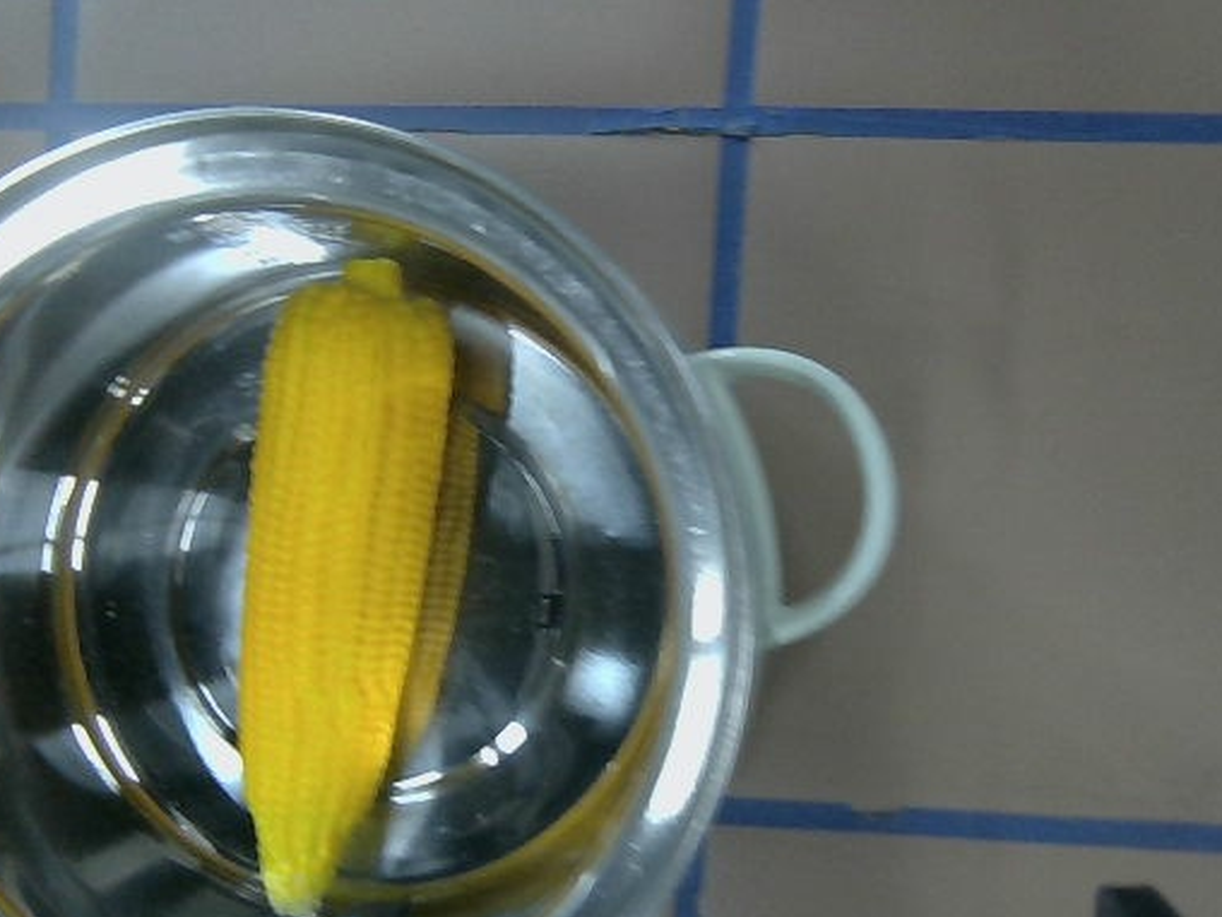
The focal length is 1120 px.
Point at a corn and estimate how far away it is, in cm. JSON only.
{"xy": [357, 369], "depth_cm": 29.7}
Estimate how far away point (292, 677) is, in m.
0.30
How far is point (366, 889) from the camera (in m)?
0.34
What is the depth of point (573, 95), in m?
0.38
